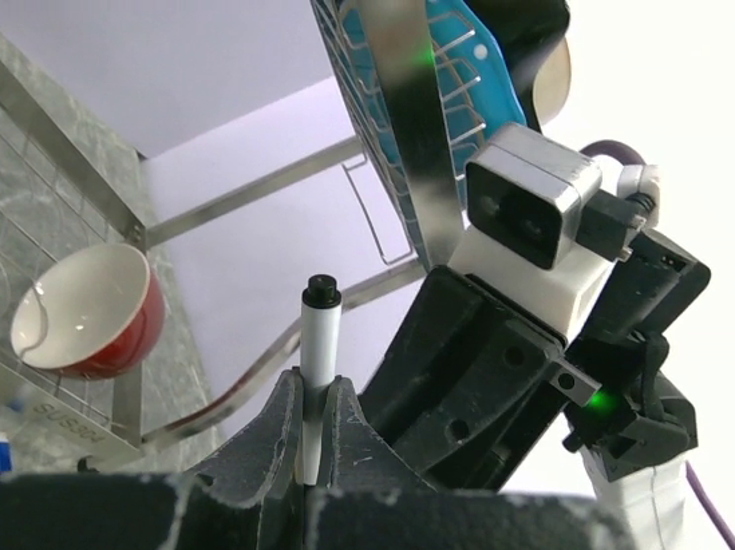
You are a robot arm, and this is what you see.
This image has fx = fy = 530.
what is distance of the red bowl at 87,321 to the camera
Use centimetres. A rough figure will do. Write numbers in words. forty-three centimetres
What gripper opening do I need for the red bowl at 87,321, in centimetres? A rough figure will do. Write numbers in words. twelve centimetres
